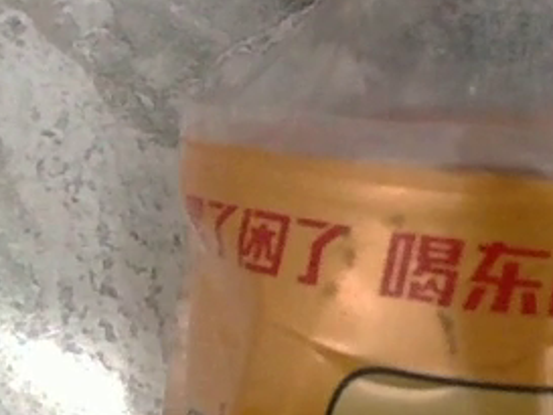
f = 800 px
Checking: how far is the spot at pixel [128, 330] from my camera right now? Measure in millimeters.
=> 117 millimeters.
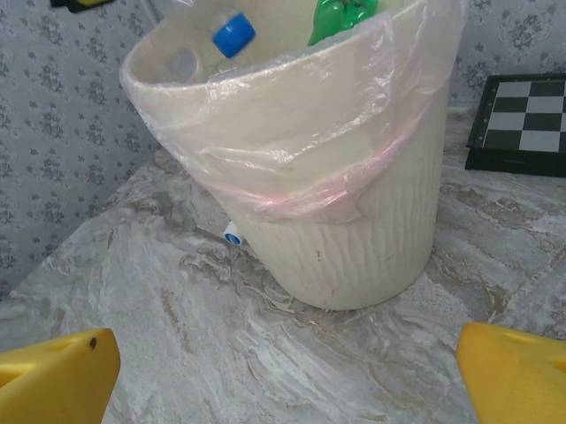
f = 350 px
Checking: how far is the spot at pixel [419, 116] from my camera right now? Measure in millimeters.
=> 219 millimeters.
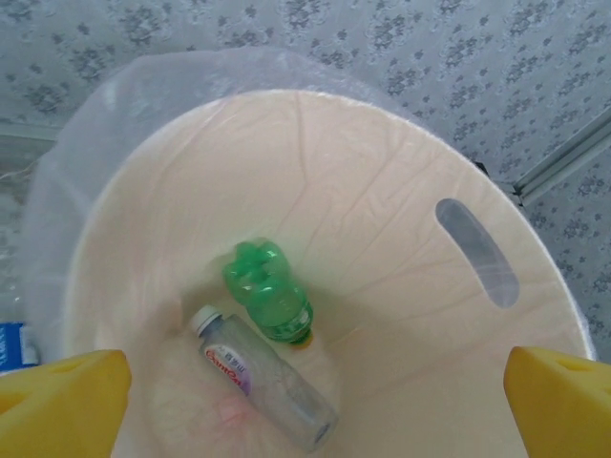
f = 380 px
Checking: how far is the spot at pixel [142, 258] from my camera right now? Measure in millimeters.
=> 234 millimeters.
